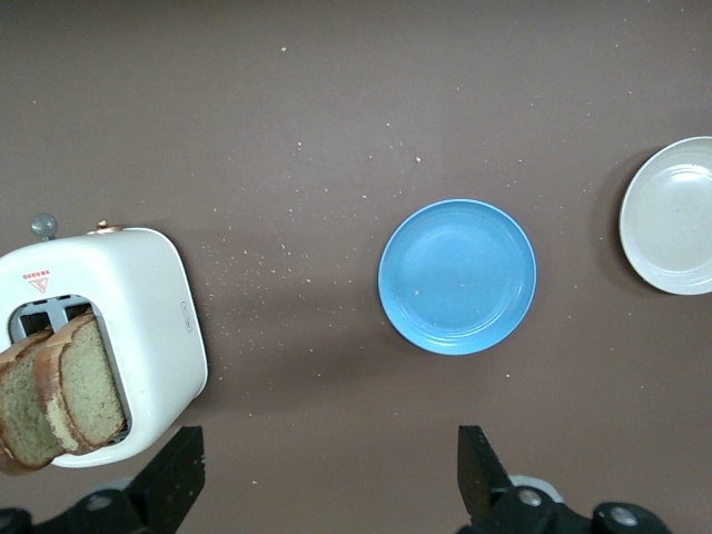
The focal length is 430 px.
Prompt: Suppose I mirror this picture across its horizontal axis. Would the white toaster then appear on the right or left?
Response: left

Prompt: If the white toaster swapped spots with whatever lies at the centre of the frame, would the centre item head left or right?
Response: left

